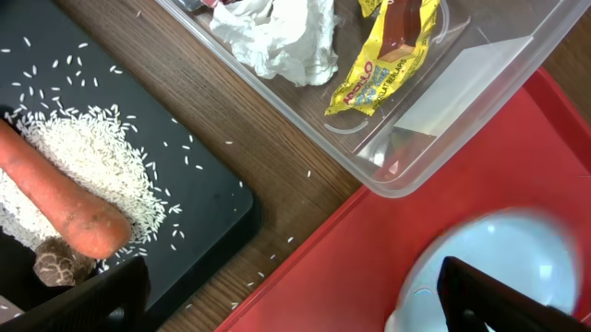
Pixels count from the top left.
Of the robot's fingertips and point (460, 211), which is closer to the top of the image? point (460, 211)
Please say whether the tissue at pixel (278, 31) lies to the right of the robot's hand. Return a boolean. false
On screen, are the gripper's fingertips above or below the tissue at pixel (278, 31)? below
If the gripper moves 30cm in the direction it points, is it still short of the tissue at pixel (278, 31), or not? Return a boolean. false
